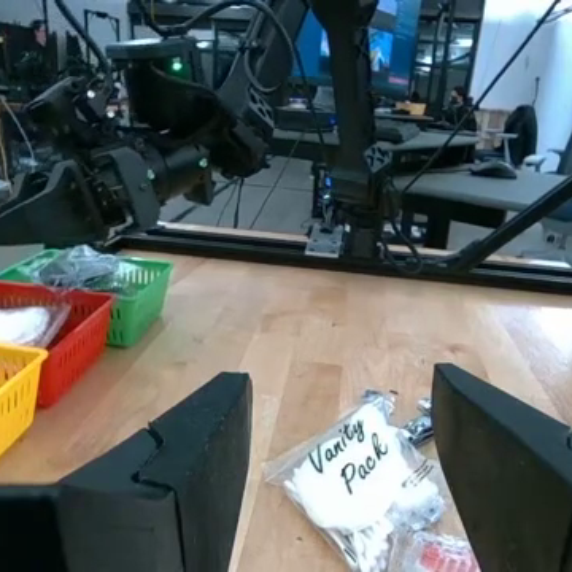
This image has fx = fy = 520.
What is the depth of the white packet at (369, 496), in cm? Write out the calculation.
Physical span ≈ 7.5 cm
Edges: (324, 432), (396, 535)
Span in the image = √((396 − 324)² + (535 − 432)²) = 126 px
Distance = focal length × physical span / span in the image = 520 × 7.5 / 126 = 31.0 cm
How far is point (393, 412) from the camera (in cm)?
42.2
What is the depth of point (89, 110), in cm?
37.9
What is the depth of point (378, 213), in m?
0.74
